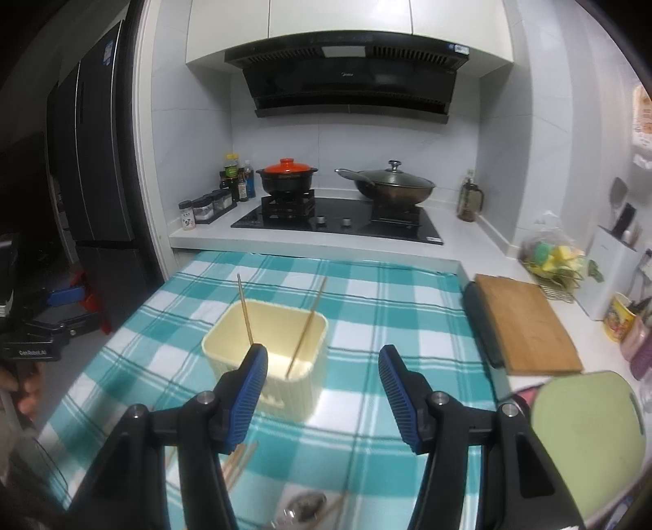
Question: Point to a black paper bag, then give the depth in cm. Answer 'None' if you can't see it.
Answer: None

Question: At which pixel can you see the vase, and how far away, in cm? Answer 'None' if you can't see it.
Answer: None

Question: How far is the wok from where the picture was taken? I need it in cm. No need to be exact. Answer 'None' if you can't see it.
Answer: 77

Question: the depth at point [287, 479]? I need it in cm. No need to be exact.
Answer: 26

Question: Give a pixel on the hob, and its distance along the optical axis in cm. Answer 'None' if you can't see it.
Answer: [338, 220], 90 cm

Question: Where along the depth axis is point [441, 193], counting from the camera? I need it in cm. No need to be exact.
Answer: 108

